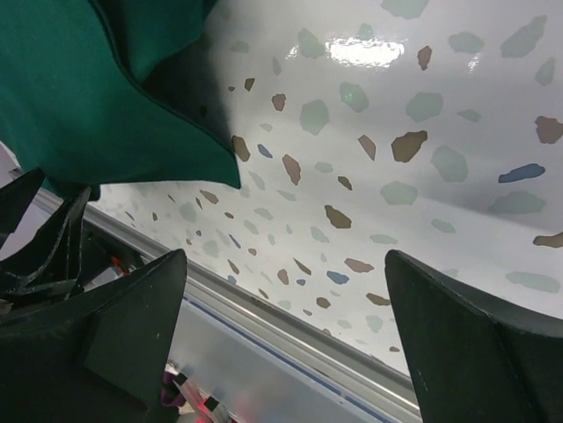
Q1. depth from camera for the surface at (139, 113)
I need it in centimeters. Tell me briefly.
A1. Around 17.0cm.

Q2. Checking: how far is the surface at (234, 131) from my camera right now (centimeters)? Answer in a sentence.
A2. It's roughly 22.1cm from the lens.

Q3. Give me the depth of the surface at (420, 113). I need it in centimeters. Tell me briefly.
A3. Around 14.6cm.

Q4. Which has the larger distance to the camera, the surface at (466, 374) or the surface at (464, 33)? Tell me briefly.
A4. The surface at (464, 33).

